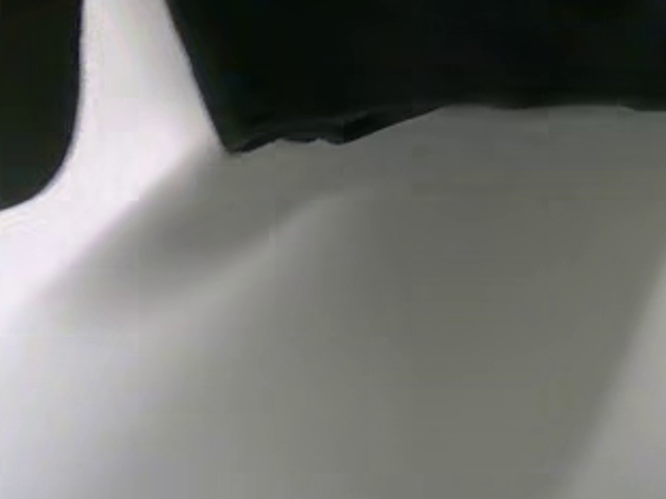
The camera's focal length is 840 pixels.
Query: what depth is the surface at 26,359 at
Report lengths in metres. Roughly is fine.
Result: about 0.30m
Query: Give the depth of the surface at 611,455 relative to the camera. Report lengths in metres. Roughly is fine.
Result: about 0.29m
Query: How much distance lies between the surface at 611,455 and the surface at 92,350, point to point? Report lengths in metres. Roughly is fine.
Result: about 0.18m
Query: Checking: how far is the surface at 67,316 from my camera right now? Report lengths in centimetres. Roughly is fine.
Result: about 30cm
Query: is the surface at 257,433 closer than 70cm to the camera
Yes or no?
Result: yes
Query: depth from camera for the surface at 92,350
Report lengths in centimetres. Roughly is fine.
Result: about 30cm
